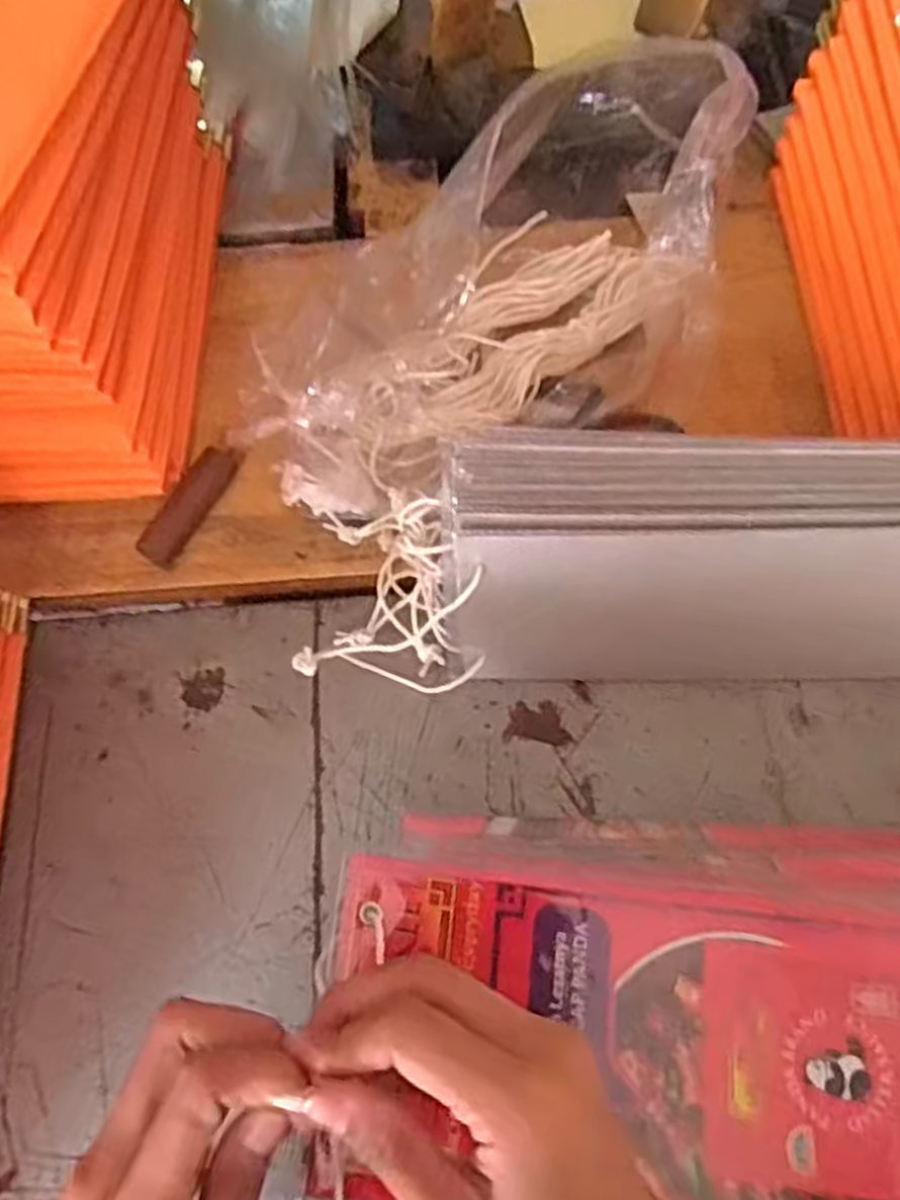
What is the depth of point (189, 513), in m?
0.410
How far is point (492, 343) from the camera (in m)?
0.337
